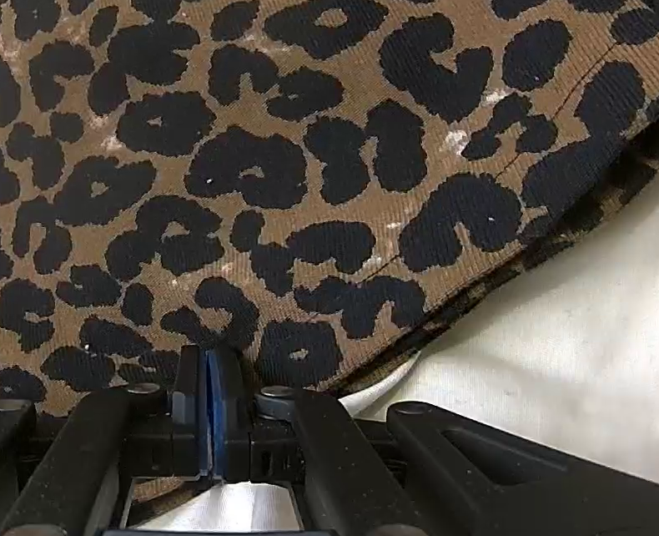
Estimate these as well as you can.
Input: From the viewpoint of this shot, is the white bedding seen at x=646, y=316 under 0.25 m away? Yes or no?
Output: yes
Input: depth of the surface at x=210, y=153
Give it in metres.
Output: 0.16
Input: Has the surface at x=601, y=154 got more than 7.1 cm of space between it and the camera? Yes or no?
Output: yes
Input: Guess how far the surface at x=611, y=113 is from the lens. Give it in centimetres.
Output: 12
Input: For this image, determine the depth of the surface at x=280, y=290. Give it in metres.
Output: 0.15
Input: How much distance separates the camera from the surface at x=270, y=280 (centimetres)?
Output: 15
